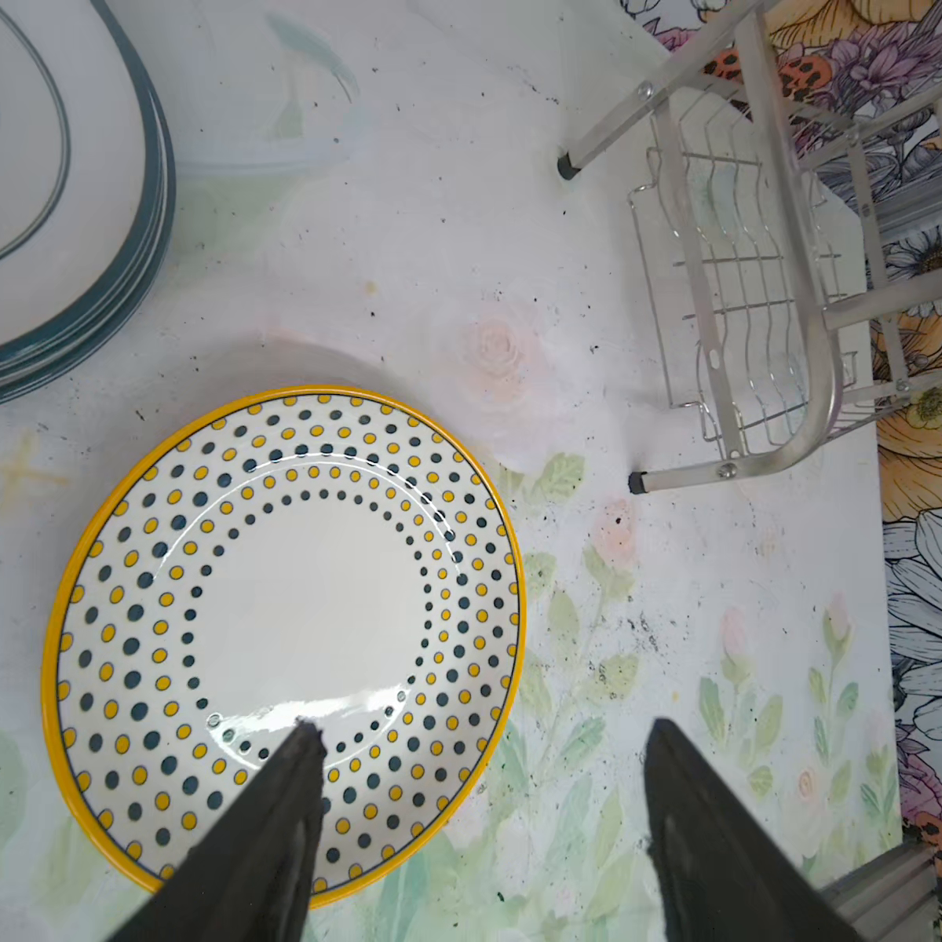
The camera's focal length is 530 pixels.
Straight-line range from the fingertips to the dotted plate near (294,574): 18.9 cm.
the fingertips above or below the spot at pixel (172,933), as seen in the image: Above.
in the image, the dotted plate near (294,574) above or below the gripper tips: Above.
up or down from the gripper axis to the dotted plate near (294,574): Down.
